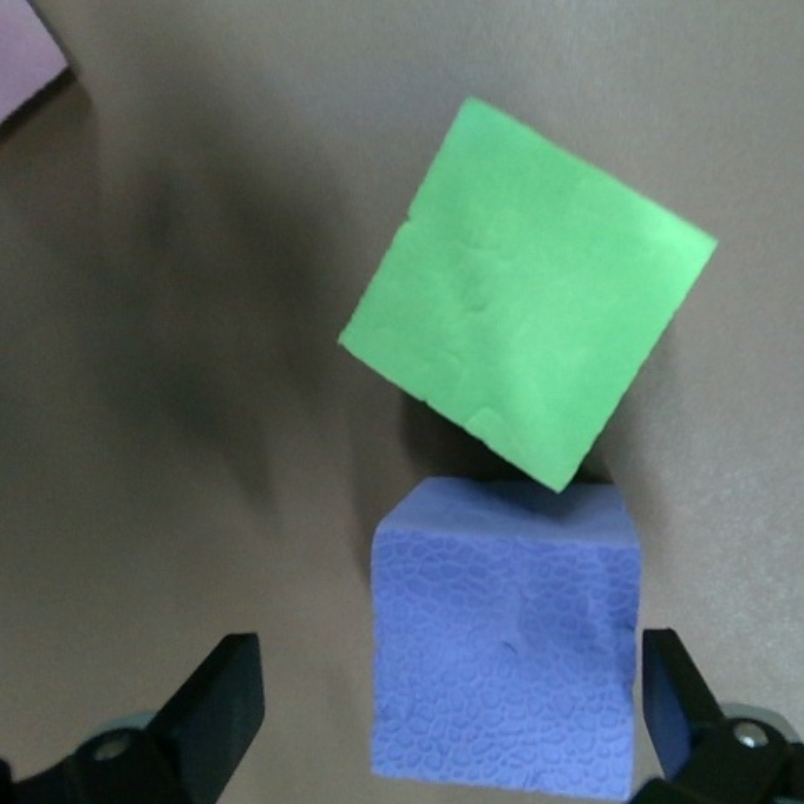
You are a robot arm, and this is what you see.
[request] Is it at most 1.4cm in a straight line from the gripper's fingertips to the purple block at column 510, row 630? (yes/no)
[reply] no
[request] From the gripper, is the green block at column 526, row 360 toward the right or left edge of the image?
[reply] right
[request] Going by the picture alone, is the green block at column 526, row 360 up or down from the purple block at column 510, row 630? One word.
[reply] up
